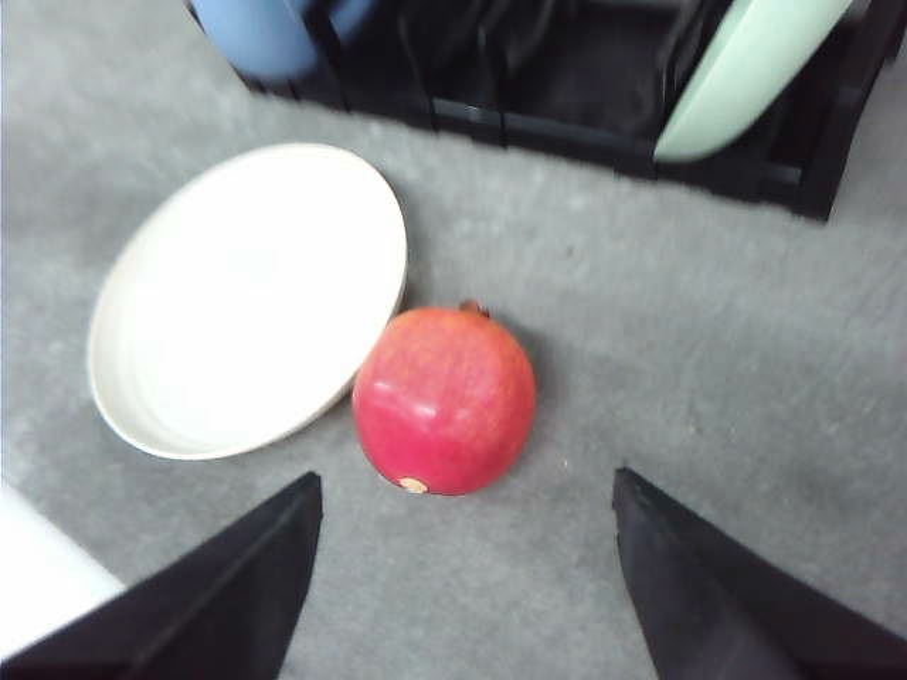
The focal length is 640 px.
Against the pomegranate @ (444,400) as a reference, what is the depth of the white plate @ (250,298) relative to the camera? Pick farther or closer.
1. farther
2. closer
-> 1
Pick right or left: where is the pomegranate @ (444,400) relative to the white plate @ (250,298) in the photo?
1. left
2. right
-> 2
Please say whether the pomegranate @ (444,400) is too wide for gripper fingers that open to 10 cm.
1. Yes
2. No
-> 2
